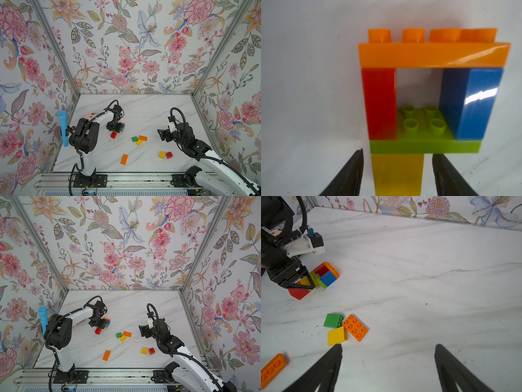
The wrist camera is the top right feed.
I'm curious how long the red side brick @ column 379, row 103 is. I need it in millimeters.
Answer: 37 millimeters
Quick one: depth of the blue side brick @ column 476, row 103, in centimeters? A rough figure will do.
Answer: 6 centimeters
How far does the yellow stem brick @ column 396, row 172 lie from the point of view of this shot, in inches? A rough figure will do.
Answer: 3 inches
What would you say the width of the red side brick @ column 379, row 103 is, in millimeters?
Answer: 15 millimeters
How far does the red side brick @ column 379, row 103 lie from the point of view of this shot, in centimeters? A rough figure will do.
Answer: 6 centimeters
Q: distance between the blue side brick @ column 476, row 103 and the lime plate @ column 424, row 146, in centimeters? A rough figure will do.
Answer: 3 centimeters
